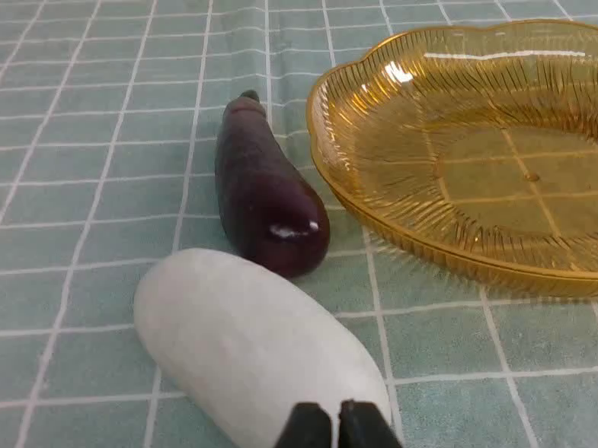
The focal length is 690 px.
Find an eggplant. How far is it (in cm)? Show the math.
Location: (267, 198)
Edges: (220, 216), (296, 170)
Size in pixels = √((296 − 220)² + (216 − 170)²) = 89 px
Actual size ≈ 4.3 cm
Distance from the camera = focal length × actual size ÷ size in pixels = 690 × 4.3 ÷ 89 = 33.3 cm
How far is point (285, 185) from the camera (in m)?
0.311
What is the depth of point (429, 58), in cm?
43.0
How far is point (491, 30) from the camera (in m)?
0.436
